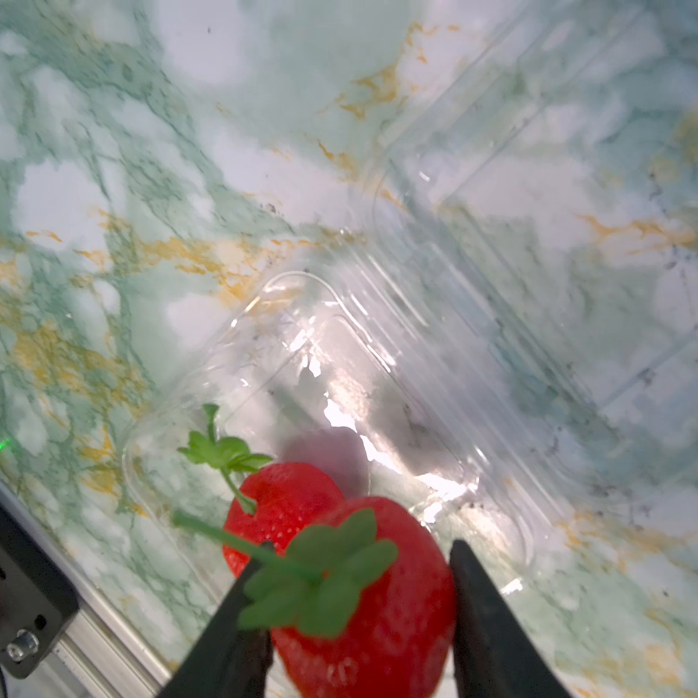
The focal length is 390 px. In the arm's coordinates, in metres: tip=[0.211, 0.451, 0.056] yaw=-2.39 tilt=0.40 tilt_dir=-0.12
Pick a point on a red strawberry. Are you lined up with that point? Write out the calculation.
Red strawberry: at (365, 599)
Spot straight below the gripper: (351, 563)
Gap right in the image ≈ 0.009 m
Gap up in the image ≈ 0.014 m (measured parallel to the ground, though from here the point appears below the landing spot)
Image right, in the arm's axes = (cos(yaw), sin(yaw)) = (cos(-2.39), sin(-2.39)) = (-0.731, -0.683)
Image up, in the arm's axes = (-sin(yaw), cos(yaw)) = (0.683, -0.731)
Move = gap right × image right + gap up × image up = 0.009 × (-0.731, -0.683) + 0.014 × (0.683, -0.731) = (0.003, -0.016) m
Goal = tip + move = (0.211, 0.451) + (0.003, -0.016) = (0.214, 0.435) m
Distance to move = √(0.003² + (-0.016)²) = 0.016 m
Lined up (within 0.02 m)? 0.016 < 0.02, so yes
